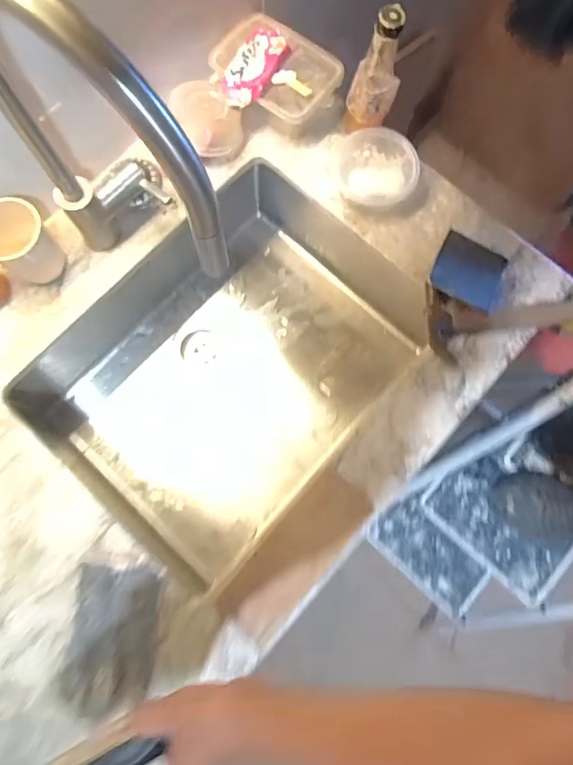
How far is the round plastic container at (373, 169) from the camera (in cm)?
70.2
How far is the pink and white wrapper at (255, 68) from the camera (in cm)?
69.0
